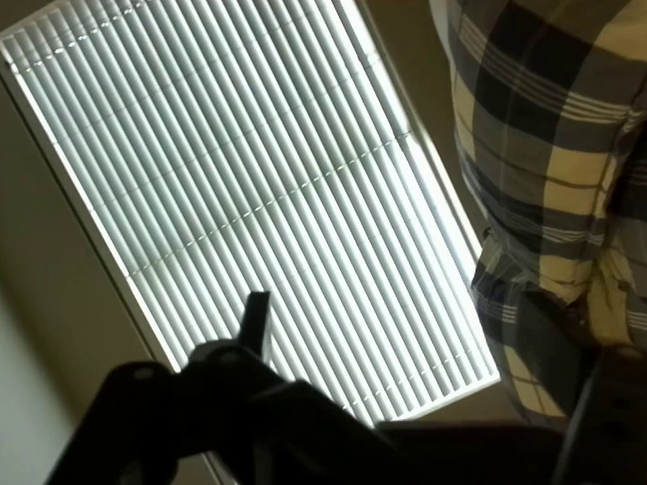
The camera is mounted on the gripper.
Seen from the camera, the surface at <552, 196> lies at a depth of 0.82 m.
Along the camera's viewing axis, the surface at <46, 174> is 1.55 m out.
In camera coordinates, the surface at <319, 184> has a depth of 1.62 m.
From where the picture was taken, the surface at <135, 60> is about 1.53 m away.
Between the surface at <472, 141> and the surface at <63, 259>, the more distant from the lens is the surface at <63, 259>.
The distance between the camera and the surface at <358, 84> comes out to 1.59 m.
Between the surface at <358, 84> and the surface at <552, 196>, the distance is 0.92 m.
